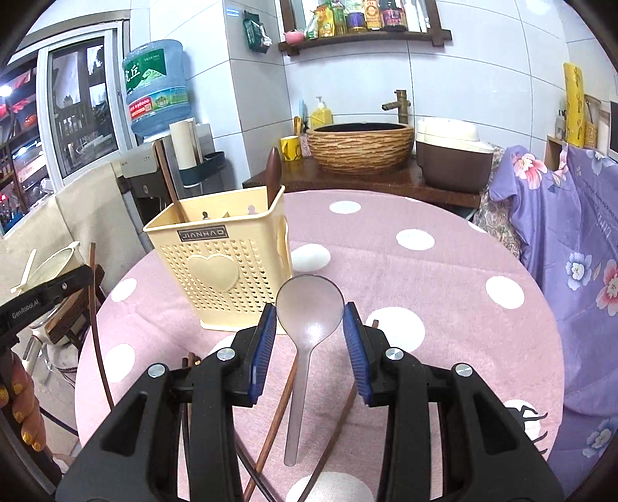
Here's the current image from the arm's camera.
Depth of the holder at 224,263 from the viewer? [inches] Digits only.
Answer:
8.3
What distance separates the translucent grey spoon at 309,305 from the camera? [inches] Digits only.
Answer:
5.0
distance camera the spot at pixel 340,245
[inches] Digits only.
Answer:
15.9
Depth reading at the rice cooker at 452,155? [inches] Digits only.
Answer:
18.9
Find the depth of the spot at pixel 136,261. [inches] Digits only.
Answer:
35.3
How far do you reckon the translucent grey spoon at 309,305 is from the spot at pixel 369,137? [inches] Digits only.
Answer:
24.4
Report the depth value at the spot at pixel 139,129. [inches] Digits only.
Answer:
25.2
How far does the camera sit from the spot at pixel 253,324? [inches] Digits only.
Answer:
10.5
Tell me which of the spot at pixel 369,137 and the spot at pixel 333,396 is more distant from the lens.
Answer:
spot at pixel 369,137
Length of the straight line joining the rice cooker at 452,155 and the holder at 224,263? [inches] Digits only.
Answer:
22.3
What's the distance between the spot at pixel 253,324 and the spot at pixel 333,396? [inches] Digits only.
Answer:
4.9
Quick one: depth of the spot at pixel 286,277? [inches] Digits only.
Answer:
9.3
